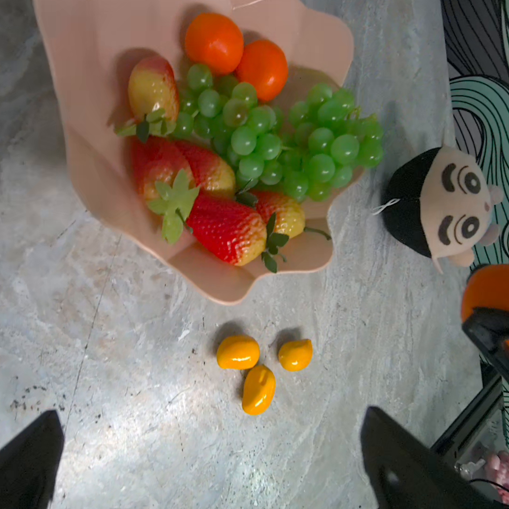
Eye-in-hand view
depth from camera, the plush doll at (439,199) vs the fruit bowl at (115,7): farther
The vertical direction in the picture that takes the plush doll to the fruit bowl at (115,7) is up.
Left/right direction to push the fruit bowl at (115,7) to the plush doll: right.
